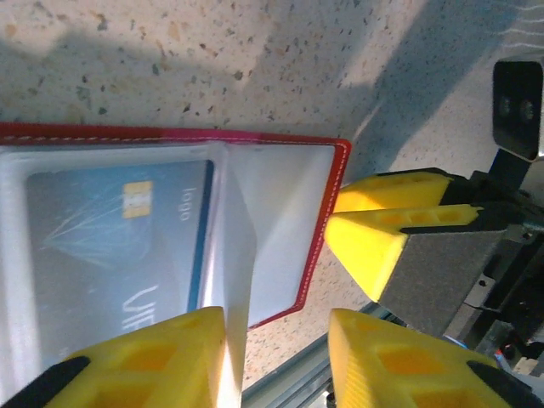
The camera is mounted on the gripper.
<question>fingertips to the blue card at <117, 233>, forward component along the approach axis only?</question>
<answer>1.6cm.</answer>
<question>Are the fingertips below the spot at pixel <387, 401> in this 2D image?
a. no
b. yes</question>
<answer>a</answer>
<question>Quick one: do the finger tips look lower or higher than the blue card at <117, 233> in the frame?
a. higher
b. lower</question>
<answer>b</answer>
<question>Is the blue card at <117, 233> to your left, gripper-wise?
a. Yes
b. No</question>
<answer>a</answer>
